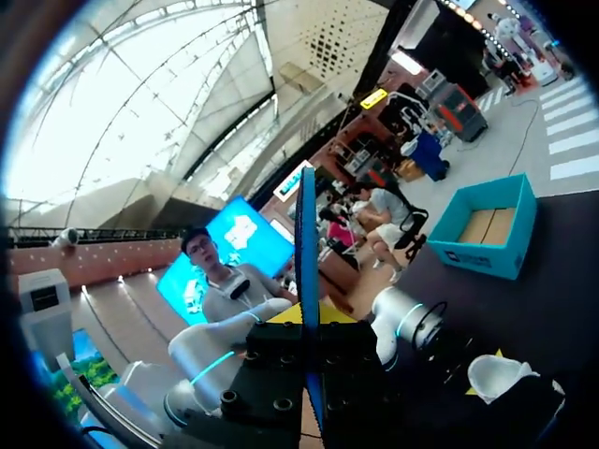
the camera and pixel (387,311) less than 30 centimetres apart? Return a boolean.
False
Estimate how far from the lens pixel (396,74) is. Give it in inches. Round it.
168 inches
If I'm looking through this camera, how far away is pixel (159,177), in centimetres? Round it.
375 centimetres
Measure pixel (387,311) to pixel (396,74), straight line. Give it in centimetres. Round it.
676 centimetres
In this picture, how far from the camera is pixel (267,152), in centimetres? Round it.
594 centimetres
